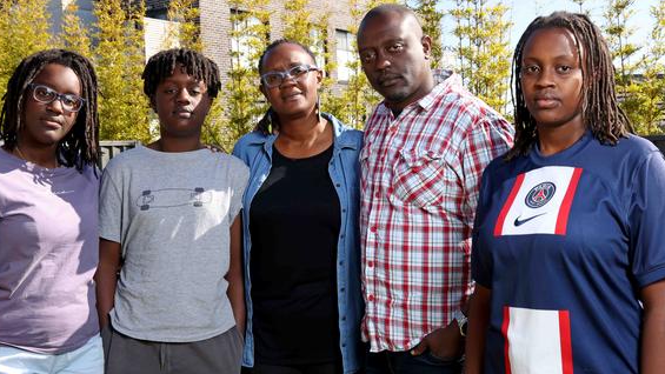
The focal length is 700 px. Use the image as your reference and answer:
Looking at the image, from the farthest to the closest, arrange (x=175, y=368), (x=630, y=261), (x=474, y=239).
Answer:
1. (x=175, y=368)
2. (x=474, y=239)
3. (x=630, y=261)

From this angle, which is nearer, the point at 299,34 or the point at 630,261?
the point at 630,261

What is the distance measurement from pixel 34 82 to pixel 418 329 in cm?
168

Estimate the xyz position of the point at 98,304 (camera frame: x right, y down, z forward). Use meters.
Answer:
(-0.92, 0.46, 2.74)

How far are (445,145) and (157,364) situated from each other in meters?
1.38

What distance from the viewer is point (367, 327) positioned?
2746 millimetres

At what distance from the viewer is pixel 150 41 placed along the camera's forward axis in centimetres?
1502

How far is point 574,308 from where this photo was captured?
1.87 metres

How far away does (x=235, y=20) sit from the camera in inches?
474

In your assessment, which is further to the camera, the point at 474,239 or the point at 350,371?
the point at 350,371

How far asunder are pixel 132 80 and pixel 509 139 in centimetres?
996

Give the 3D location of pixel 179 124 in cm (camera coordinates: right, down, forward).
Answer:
(-62, -26, 284)

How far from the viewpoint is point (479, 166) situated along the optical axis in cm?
258

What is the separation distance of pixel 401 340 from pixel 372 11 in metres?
1.30

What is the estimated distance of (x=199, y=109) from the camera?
2909mm

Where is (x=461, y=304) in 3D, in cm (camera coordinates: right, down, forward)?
(49, 44, 265)

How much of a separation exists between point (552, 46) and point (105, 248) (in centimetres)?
181

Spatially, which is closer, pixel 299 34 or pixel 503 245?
pixel 503 245

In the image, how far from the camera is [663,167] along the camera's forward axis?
1856 mm

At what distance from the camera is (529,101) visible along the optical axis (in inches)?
81.8

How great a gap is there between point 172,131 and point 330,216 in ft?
2.42

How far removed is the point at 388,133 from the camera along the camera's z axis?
9.20 ft

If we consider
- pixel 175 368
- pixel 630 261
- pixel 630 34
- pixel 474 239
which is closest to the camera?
pixel 630 261
